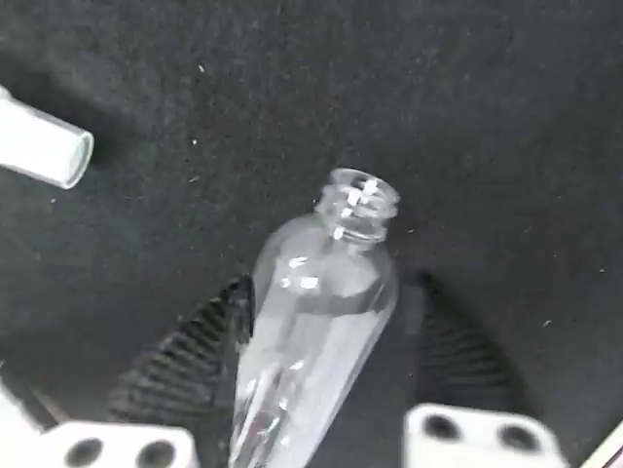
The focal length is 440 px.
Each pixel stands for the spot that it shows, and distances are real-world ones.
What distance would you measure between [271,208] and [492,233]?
2.84 inches

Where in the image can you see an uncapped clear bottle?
(341,244)

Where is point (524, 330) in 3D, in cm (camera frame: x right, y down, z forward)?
(8.0, 3.7, 16.1)

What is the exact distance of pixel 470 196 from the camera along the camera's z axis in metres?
0.138

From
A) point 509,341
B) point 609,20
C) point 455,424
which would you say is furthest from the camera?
point 509,341

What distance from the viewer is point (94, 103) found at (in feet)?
0.416

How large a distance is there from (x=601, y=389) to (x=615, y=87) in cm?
11.8

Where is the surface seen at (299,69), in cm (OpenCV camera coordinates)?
(-0.1, -4.4, 12.2)

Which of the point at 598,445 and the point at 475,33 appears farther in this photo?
the point at 598,445

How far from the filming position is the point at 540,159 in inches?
5.22

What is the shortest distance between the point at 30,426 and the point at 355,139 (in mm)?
183

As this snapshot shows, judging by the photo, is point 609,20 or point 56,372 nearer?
point 609,20

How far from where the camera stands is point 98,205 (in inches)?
5.58

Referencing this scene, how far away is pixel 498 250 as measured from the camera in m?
0.147

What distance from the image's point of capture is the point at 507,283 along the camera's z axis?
0.152 metres

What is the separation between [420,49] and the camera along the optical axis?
0.119m

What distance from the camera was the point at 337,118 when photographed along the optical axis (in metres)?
0.127
